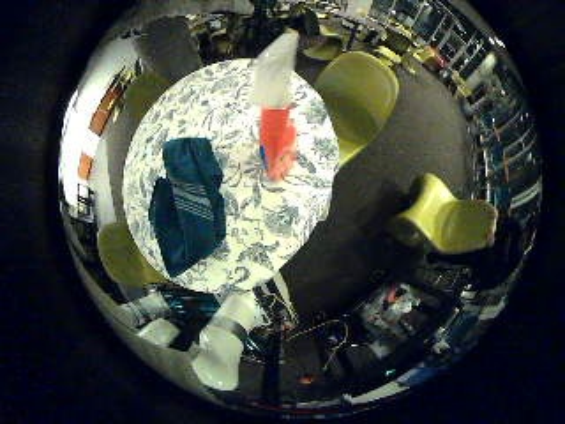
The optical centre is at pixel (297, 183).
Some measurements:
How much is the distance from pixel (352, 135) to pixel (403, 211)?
about 119.9 centimeters

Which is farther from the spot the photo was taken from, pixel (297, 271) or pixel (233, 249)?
pixel (297, 271)

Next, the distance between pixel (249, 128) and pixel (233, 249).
about 34.5 centimeters

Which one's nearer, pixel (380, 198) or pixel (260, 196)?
pixel (260, 196)

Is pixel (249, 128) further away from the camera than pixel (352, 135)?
nope

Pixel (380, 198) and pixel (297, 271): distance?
about 108.3 centimeters

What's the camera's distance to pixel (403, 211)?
about 126.6 centimeters

